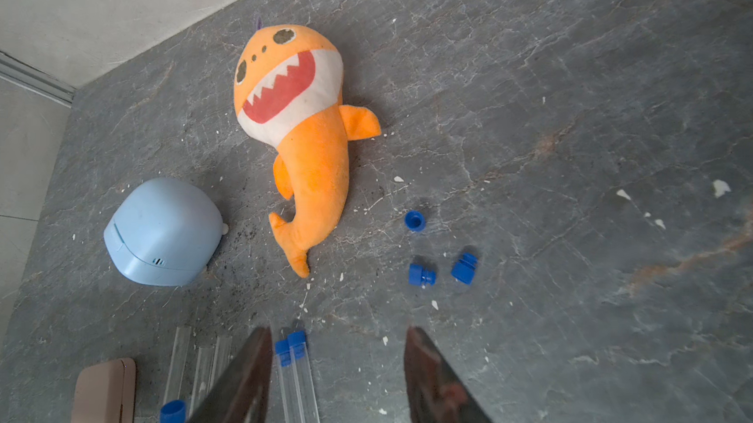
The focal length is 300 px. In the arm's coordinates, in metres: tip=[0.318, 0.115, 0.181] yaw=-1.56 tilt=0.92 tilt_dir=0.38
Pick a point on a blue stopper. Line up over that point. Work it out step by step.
Blue stopper: at (463, 272)
Spot straight below the gripper: (431, 314)
Offset right in the picture ≈ 0.028 m
Offset up in the picture ≈ 0.029 m
Picture right, in the arm's axes = (cos(yaw), sin(yaw)) = (cos(-1.56), sin(-1.56)) = (0.011, -1.000)
Picture up, in the arm's axes = (-sin(yaw), cos(yaw)) = (1.000, 0.011)
Move = offset right * picture right + offset up * picture up = 0.028 * (0.011, -1.000) + 0.029 * (1.000, 0.011) = (0.029, -0.028) m
New position = tip + move = (0.318, 0.115) + (0.029, -0.028) = (0.347, 0.087) m
Distance to move = sqrt(0.029^2 + (-0.028)^2) = 0.040 m
Already lined up (within 0.02 m)? 0.040 >= 0.02, so no
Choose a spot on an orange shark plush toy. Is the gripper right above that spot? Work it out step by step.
Orange shark plush toy: at (293, 113)
Spot straight below the gripper: (431, 314)
Offset right in the picture ≈ -0.090 m
Offset up in the picture ≈ 0.151 m
Picture right, in the arm's axes = (cos(yaw), sin(yaw)) = (cos(-1.56), sin(-1.56)) = (0.011, -1.000)
Picture up, in the arm's axes = (-sin(yaw), cos(yaw)) = (1.000, 0.011)
Move = offset right * picture right + offset up * picture up = -0.090 * (0.011, -1.000) + 0.151 * (1.000, 0.011) = (0.150, 0.092) m
New position = tip + move = (0.318, 0.115) + (0.150, 0.092) = (0.468, 0.207) m
Distance to move = sqrt(0.150^2 + 0.092^2) = 0.176 m
Lined up (within 0.02 m)? 0.176 >= 0.02, so no
